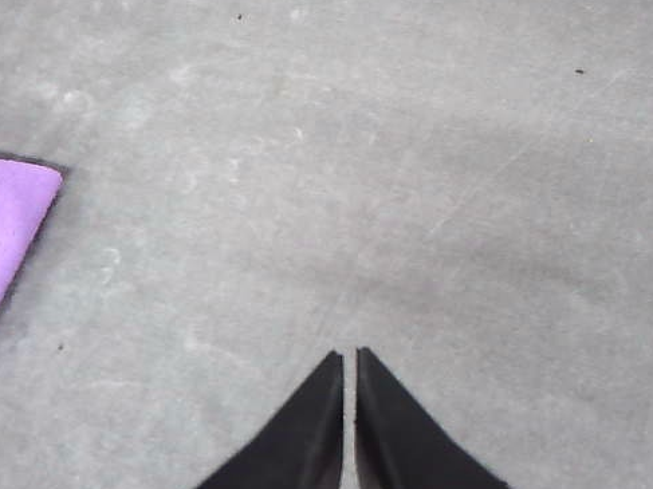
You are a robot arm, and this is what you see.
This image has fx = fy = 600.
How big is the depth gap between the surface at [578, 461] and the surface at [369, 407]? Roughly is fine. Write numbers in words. Twenty centimetres.
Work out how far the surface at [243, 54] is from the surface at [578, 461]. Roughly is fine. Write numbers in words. Thirty-one centimetres.
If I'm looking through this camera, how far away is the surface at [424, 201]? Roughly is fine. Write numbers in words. Thirty-five centimetres.
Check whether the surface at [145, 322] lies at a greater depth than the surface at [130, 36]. No.
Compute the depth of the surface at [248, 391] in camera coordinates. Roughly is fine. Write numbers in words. Thirty-three centimetres.
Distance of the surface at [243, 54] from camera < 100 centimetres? Yes.
